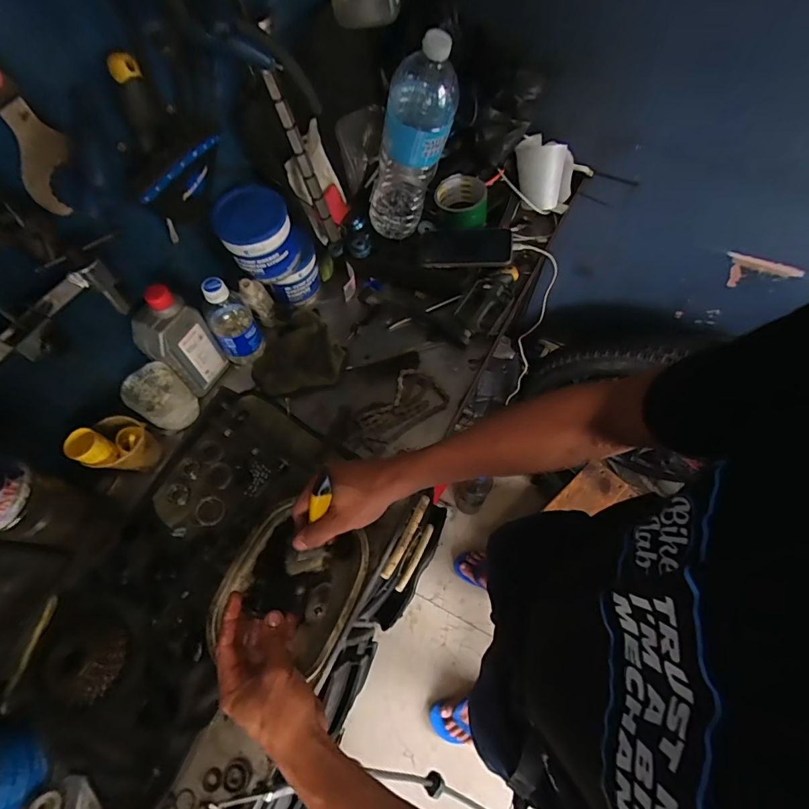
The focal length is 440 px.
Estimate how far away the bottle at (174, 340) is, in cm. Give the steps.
Edges: (143, 297), (229, 365)
Physical size ≈ 15.6 cm
Size in pixels = √((229 − 143)² + (365 − 297)²) = 110 px
Distance = focal length × physical size / size in pixels = 440 × 15.6 / 110 = 62.4 cm
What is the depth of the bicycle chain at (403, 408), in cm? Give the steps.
Edges: (366, 438), (430, 376)
Physical size ≈ 13.4 cm
Size in pixels = √((430 − 366)² + (438 − 376)²) = 89 px
Distance = focal length × physical size / size in pixels = 440 × 13.4 / 89 = 66.2 cm
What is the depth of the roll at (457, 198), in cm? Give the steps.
Edges: (460, 173), (460, 229)
Physical size ≈ 9.4 cm
Size in pixels = 229 − 173 = 56 px
Distance = focal length × physical size / size in pixels = 440 × 9.4 / 56 = 73.9 cm
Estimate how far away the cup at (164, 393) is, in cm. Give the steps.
Edges: (133, 371), (189, 426)
Physical size ≈ 11.2 cm
Size in pixels = √((189 − 133)² + (426 − 371)²) = 78 px
Distance = focal length × physical size / size in pixels = 440 × 11.2 / 78 = 63.2 cm
